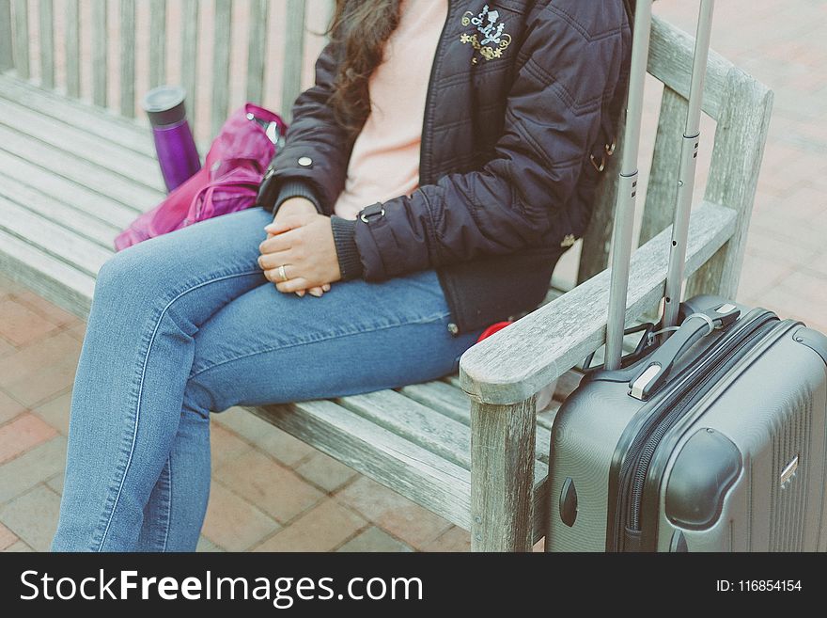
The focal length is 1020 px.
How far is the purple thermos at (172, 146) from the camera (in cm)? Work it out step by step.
Opposite edges: (159, 86), (184, 182)
Physical size parallel to the image plane ≈ 24.4 cm
Size in the image = √((184 − 159)² + (182 − 86)²) = 99 px
Depth = focal length × physical size ÷ size in the image = 1020 × 24.4 ÷ 99 = 251.4 cm
